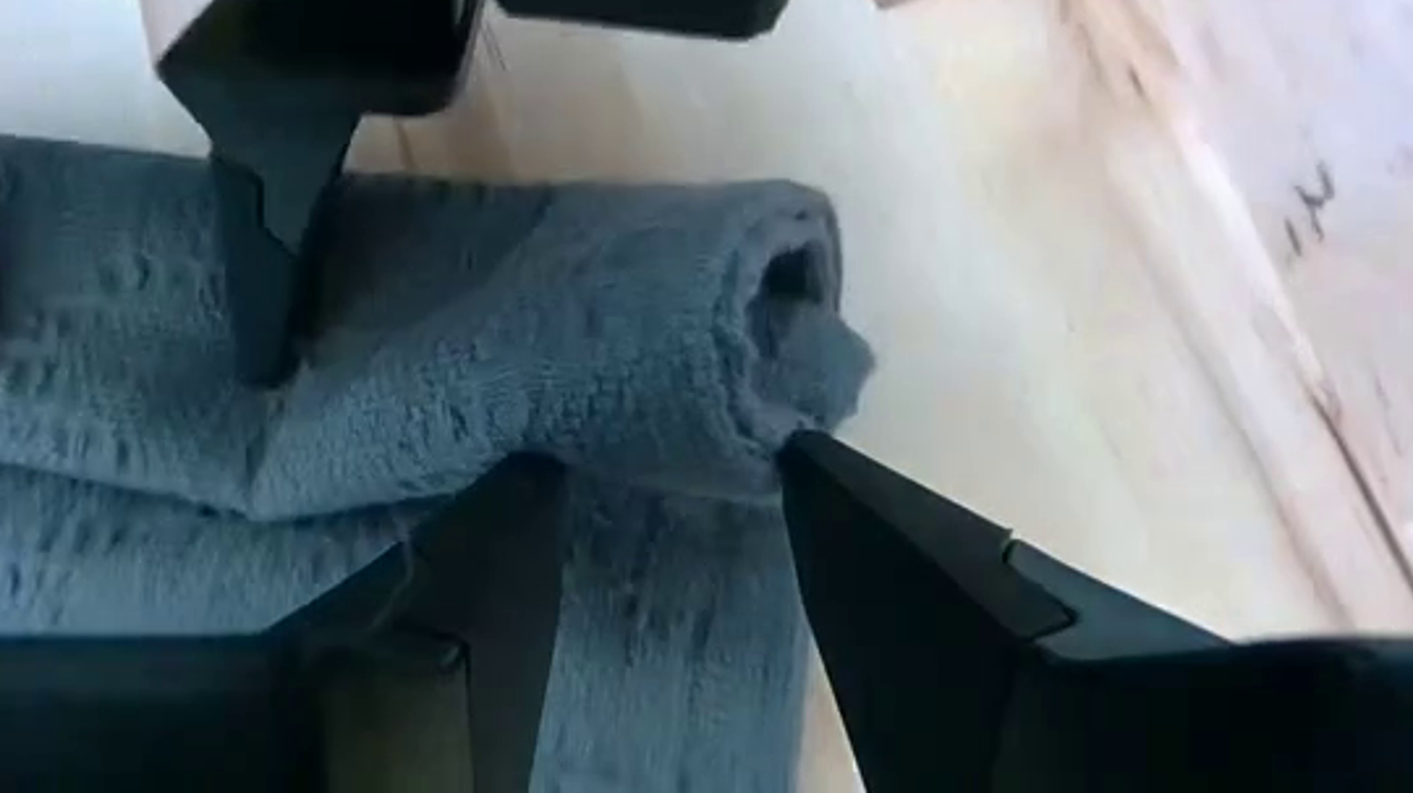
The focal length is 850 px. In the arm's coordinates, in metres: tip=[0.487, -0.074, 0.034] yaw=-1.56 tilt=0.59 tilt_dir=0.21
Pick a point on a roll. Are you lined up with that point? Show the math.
Roll: pixel (616, 336)
Spot straight below the gripper: (688, 478)
Offset right in the picture ~ -0.009 m
Offset up in the picture ~ 0.019 m
Picture right, in the arm's axes = (cos(yaw), sin(yaw)) = (cos(-1.56), sin(-1.56)) = (0.011, -1.000)
Picture up, in the arm's axes = (-sin(yaw), cos(yaw)) = (1.000, 0.011)
Move = offset right * picture right + offset up * picture up = -0.009 * (0.011, -1.000) + 0.019 * (1.000, 0.011) = (0.019, 0.009) m
New position = tip + move = (0.487, -0.074) + (0.019, 0.009) = (0.506, -0.065) m
Length of the move = sqrt(0.019**2 + 0.009**2) = 0.021 m
Lined up (within 0.02 m)? 0.021 >= 0.02, so no
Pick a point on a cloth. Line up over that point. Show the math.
Cloth: pixel (331, 386)
Spot straight below the gripper: (688, 478)
Offset right in the picture ~ -0.057 m
Offset up in the picture ~ 0.016 m
Picture right, in the arm's axes = (cos(yaw), sin(yaw)) = (cos(-1.56), sin(-1.56)) = (0.011, -1.000)
Picture up, in the arm's axes = (-sin(yaw), cos(yaw)) = (1.000, 0.011)
Move = offset right * picture right + offset up * picture up = -0.057 * (0.011, -1.000) + 0.016 * (1.000, 0.011) = (0.015, 0.057) m
New position = tip + move = (0.487, -0.074) + (0.015, 0.057) = (0.502, -0.017) m
Length of the move = sqrt(0.015**2 + 0.057**2) = 0.059 m
Already lined up (within 0.02 m)? 0.059 >= 0.02, so no
